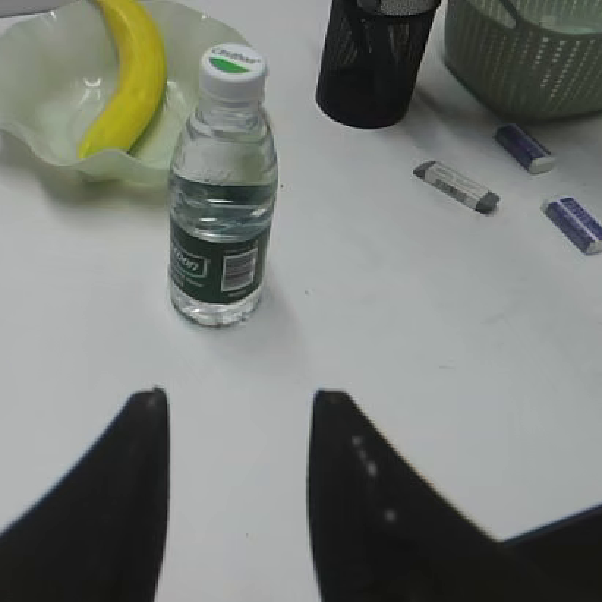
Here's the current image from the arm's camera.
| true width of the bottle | 5.6 centimetres |
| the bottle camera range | 36.2 centimetres |
